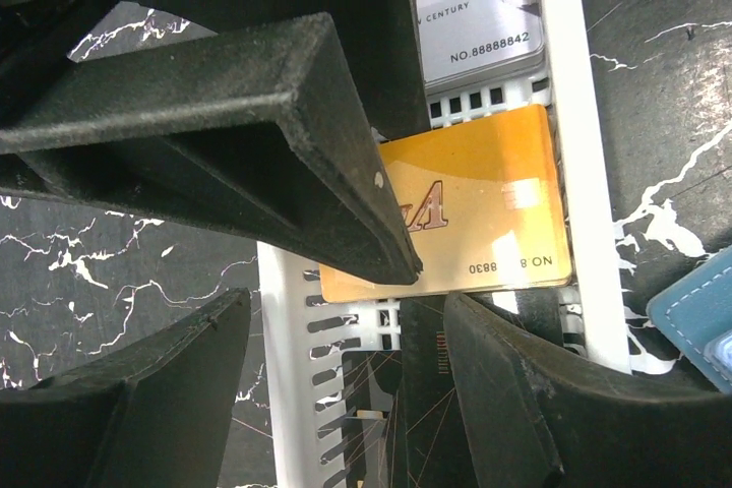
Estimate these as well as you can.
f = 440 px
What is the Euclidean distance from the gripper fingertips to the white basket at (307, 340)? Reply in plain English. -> 2.4 cm.
